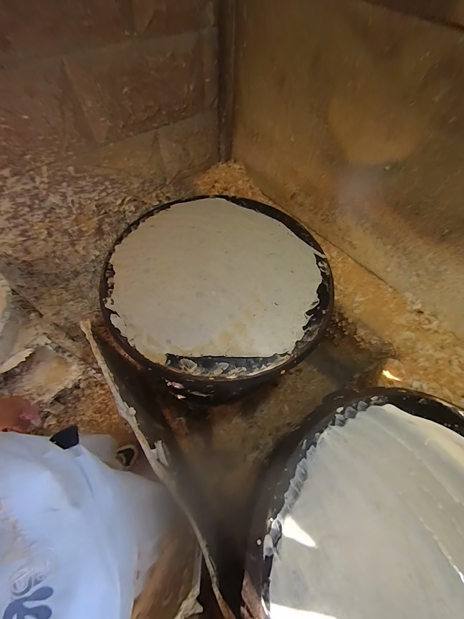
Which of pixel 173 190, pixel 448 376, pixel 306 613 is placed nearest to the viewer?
pixel 306 613

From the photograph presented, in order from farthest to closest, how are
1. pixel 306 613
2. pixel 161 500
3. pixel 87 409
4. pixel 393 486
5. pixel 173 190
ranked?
pixel 87 409, pixel 173 190, pixel 161 500, pixel 393 486, pixel 306 613

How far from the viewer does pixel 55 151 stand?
0.66 metres

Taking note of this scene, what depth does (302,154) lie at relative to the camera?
83.0cm

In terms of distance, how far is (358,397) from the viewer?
542 mm

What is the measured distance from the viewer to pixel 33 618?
0.591 ft

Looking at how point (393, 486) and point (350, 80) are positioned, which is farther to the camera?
point (350, 80)

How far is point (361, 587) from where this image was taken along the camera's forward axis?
0.39m

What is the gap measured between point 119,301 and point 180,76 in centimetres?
69.5

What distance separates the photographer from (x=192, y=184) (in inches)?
41.14

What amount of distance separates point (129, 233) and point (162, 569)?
964 millimetres

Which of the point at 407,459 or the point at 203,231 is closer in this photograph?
the point at 407,459

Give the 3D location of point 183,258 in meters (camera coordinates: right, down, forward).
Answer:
(-0.130, -0.136, 0.675)

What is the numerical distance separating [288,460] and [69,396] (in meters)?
1.10

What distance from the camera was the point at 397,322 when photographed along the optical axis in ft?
2.52

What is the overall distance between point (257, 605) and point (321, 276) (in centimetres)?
66.9

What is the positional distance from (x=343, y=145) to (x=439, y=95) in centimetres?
22.5

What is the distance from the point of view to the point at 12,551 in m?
0.20

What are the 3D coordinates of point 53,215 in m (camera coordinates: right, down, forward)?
(-0.553, -0.290, 0.778)

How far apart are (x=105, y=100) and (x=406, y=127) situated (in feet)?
2.43

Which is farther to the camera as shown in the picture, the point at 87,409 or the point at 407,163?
the point at 87,409

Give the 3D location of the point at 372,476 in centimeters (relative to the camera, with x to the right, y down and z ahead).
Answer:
(25.8, 30.5, 46.1)

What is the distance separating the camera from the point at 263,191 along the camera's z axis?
3.414 feet
